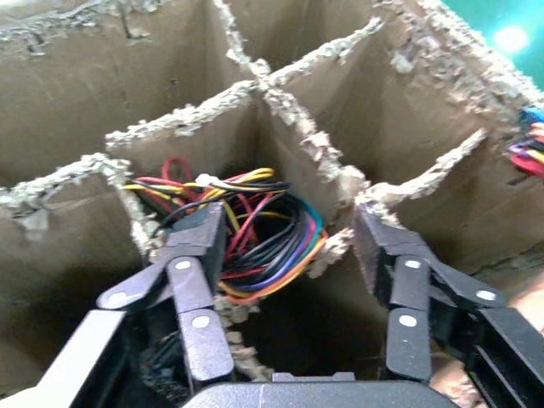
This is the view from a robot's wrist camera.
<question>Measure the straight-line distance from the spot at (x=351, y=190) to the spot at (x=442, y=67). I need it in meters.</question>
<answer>0.095</answer>
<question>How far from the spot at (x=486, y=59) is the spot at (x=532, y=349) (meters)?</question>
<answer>0.164</answer>
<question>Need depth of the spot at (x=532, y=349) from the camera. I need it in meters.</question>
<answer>0.081</answer>
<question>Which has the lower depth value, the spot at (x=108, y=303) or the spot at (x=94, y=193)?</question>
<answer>spot at (x=108, y=303)</answer>
